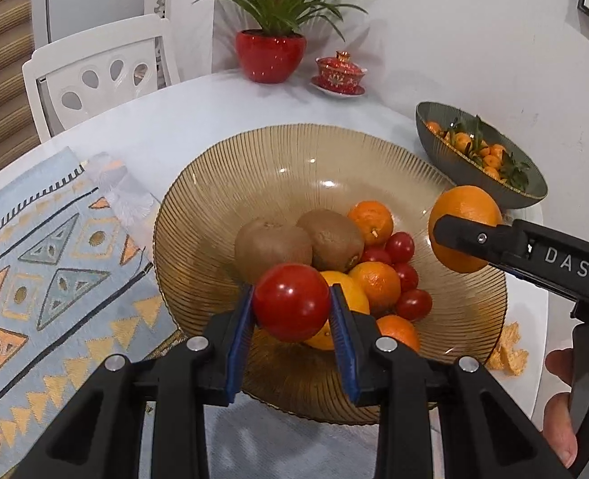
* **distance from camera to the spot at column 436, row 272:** 238 millimetres
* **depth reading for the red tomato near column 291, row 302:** 103 millimetres
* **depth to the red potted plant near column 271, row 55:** 470 millimetres
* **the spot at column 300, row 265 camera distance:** 115 millimetres
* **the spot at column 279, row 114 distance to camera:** 447 millimetres
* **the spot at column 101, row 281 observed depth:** 188 millimetres
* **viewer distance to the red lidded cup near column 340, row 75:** 474 millimetres
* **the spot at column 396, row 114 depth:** 536 millimetres
